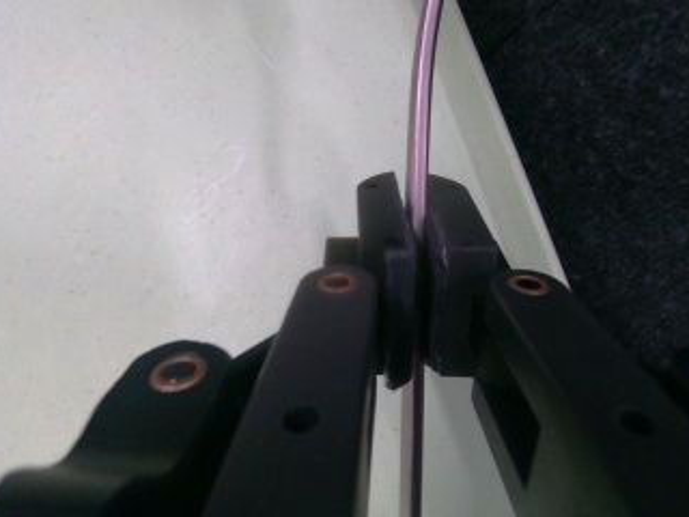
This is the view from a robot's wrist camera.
Q1. How far away does the spot at 276,70 sit from the point where this was shot? Give it in cm. Return JSON.
A1. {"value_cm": 15}

Q2. How far back is the spot at 212,46 relative to the spot at 302,352, as seen by the camera? Give it in cm. Return JSON.
A2. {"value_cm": 9}

Q3. Which of the two, the spot at 91,82 or the spot at 354,434, is further from the camera? Return JSON.
A3. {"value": "spot at 91,82"}

Q4. Is the spot at 24,203 less than 7.9 cm out from the lens? Return JSON.
A4. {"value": false}

